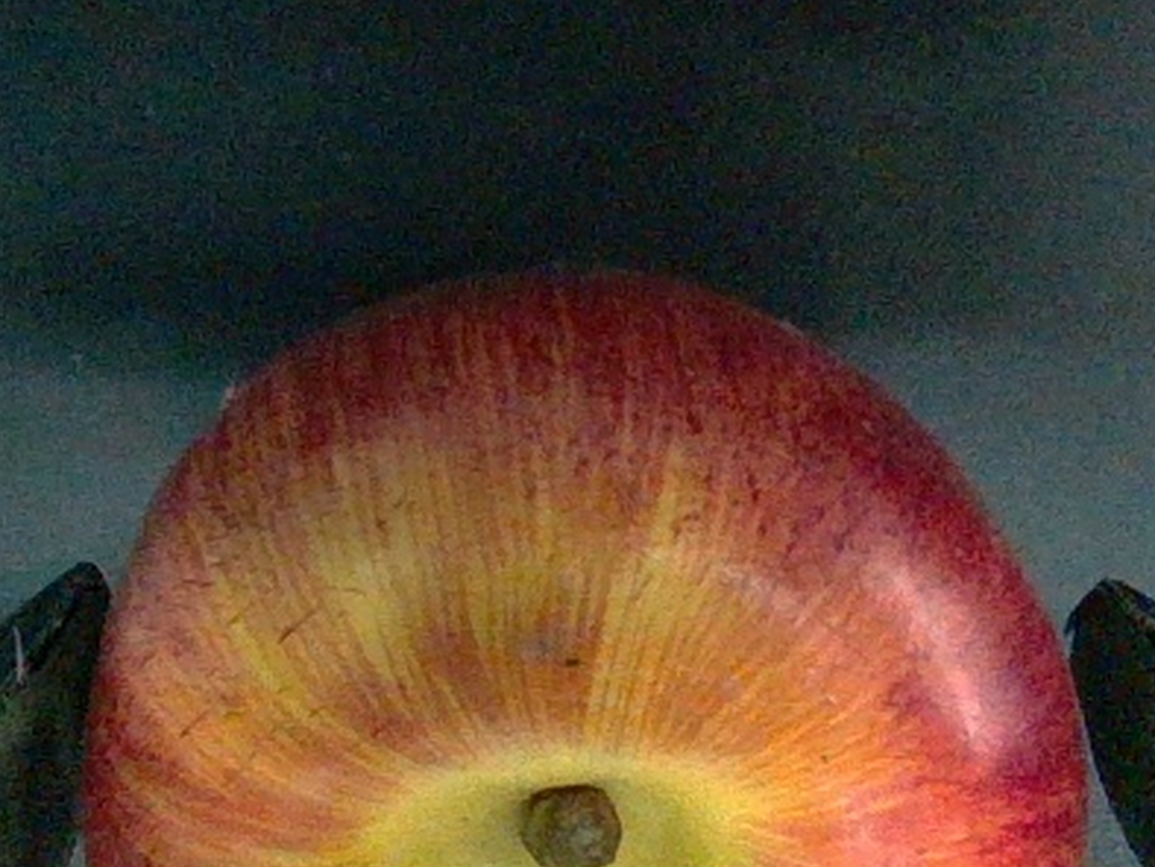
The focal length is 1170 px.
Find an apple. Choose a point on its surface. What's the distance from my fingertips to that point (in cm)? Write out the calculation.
Where the fingertips would meet: at (587, 614), depth ≈ 10.0 cm
Apple: at (584, 675), depth ≈ 7.2 cm
Ahead = object depth − fingertip depth = 7.2 − 10.0 = -2.8 cm
Right of the fingertips ≈ -0.2 cm
Down from the fingertips ≈ -0.2 cm
Distance = √(ahead² + right² + down²) = √((-2.8)² + (-0.2)² + (-0.2)²) = 2.8 cm
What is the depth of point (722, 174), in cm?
13.8
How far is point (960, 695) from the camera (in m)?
0.075
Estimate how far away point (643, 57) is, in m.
0.135
